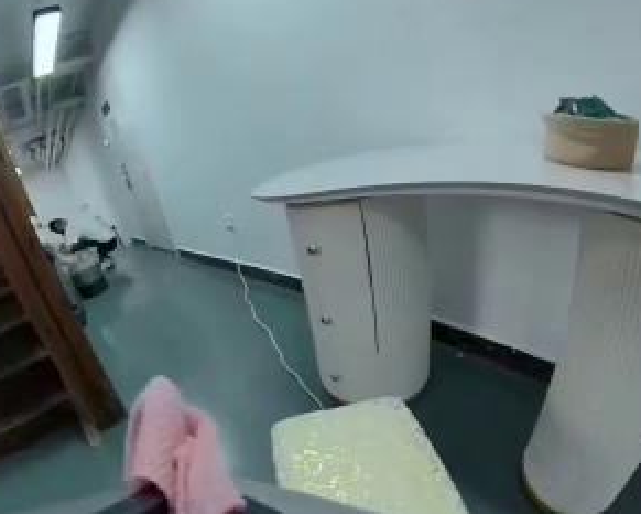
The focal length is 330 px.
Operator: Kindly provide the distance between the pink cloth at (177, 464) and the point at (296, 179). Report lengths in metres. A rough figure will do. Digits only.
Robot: 0.99
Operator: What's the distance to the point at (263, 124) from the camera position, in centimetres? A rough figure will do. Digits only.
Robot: 171
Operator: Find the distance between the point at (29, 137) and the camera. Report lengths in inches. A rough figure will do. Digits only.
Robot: 144
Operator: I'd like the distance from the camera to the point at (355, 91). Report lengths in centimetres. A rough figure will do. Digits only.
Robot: 130
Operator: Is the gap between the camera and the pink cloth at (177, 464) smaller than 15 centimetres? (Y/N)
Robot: Y.
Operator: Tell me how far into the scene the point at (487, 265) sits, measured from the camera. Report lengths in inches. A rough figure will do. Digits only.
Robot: 47
